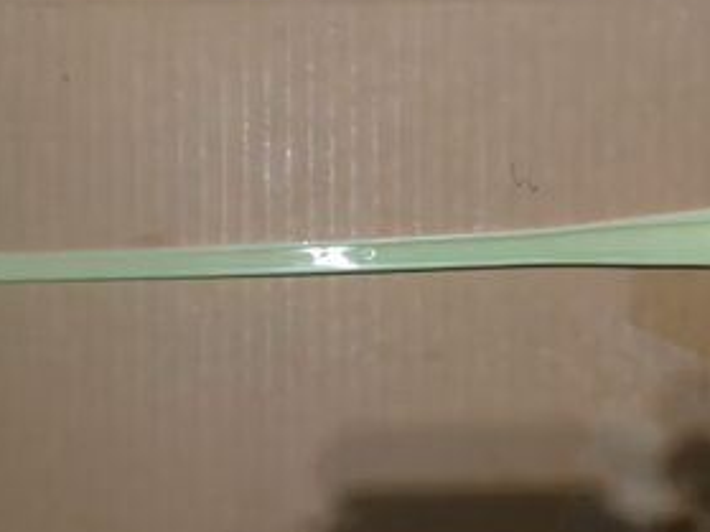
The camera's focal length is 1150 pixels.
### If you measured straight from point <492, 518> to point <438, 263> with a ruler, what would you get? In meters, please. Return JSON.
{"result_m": 0.096}

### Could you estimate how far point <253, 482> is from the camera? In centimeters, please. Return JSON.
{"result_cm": 42.0}

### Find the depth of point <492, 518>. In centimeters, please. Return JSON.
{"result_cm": 42.2}

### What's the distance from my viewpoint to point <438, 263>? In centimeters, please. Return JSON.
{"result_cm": 42.0}

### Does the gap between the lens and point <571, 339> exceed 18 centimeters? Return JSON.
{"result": true}

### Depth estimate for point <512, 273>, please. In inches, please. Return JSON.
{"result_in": 16.6}

